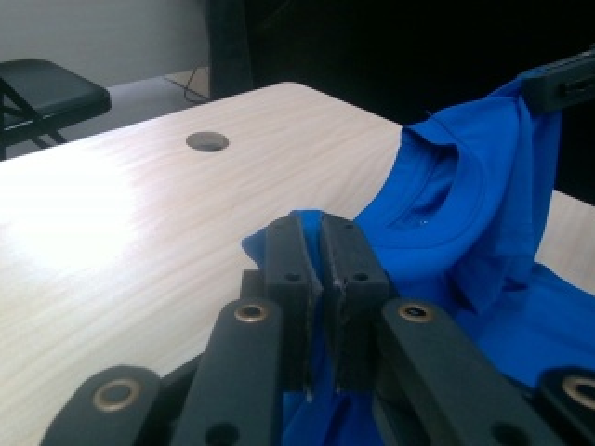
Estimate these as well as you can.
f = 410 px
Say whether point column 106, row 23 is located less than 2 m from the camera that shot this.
Yes.
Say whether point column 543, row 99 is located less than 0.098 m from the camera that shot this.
No.
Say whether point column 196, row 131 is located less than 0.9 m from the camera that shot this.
Yes.
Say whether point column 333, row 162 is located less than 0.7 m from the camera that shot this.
Yes.
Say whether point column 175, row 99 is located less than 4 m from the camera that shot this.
Yes.
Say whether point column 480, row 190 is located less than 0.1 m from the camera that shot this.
No.
